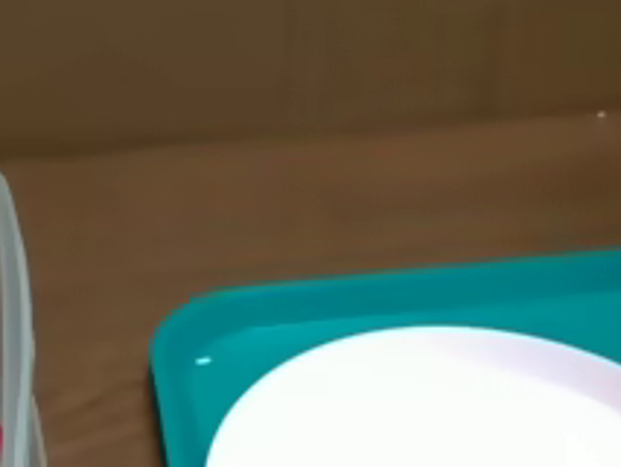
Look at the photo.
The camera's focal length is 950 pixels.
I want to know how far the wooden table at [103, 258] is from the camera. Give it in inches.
Maybe 19.2 inches.
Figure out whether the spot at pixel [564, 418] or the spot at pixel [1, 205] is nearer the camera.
Should be the spot at pixel [1, 205].
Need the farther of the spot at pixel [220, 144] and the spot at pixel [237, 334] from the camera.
The spot at pixel [220, 144] is the more distant one.
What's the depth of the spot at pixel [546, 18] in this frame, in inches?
25.5 inches.
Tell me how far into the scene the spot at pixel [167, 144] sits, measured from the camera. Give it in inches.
Close to 24.3 inches.
